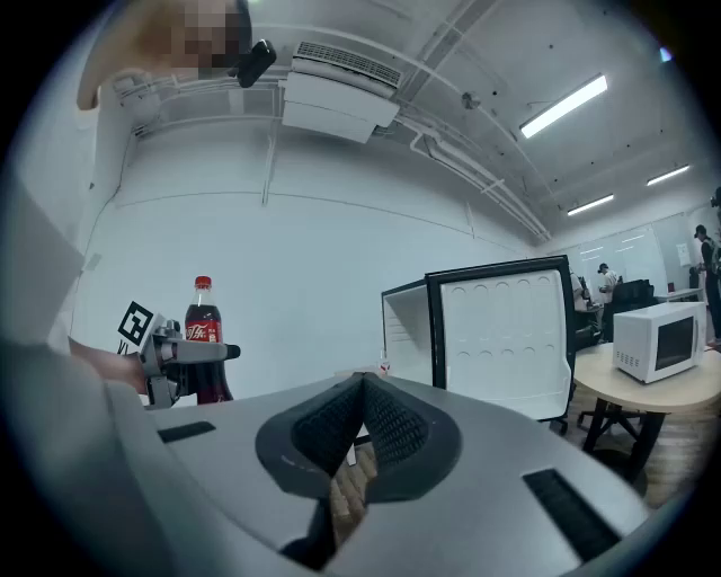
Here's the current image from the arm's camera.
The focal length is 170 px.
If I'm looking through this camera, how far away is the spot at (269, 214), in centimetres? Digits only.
121.3
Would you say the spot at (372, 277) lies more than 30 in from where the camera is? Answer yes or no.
Yes.
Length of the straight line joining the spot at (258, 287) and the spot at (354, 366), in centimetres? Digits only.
93.6
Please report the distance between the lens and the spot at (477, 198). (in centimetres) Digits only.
245.9
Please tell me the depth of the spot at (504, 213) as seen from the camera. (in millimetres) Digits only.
2862
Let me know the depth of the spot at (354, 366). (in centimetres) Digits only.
127.0
